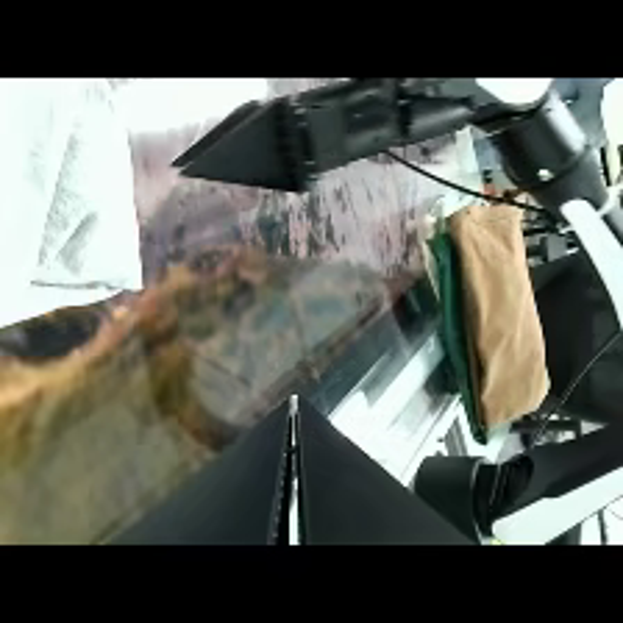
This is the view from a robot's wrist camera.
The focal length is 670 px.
### How far back from the lens is the spot at pixel [109, 123], in millimeters? Number only.
471

### What's the camera's distance to the spot at pixel [443, 173], in millimeters? Number only.
987

### Next: depth of the spot at pixel [504, 246] minus depth of the spot at pixel [273, 293]. Use millimeters. Number only.
278

